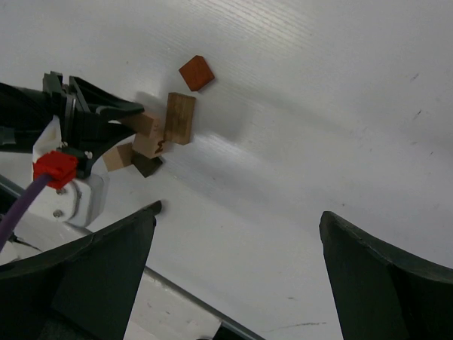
### Please determine whether the striped brown block near (180, 117) is within 40 centimetres of the gripper's fingertips in straight-line distance. Reply YES or NO.
YES

### relative to the reddish block near (197, 73), is the red plug near (55, 167) down or up in the photo
Down

### In image coordinates, is the reddish block near (197, 73) located right or left of the red plug near (55, 167)?
Right

### Camera-relative depth: does the red plug near (55, 167) move closer or farther to get to the striped brown block near (180, 117)?
Farther

